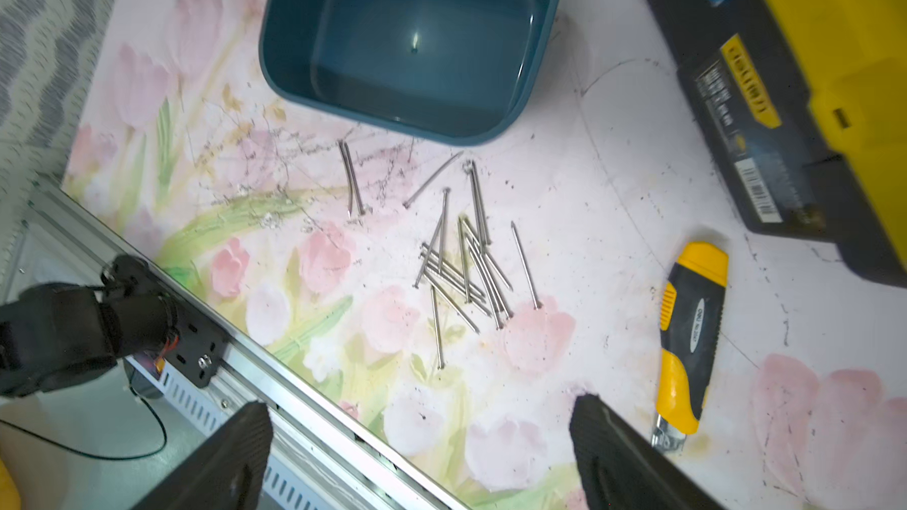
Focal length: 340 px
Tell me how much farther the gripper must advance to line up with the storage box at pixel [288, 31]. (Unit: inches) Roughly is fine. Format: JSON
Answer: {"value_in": 12}
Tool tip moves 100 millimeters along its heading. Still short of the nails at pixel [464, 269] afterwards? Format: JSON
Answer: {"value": true}
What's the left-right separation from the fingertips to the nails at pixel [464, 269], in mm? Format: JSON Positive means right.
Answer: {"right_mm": 41}
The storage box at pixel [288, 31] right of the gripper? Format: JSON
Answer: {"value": false}
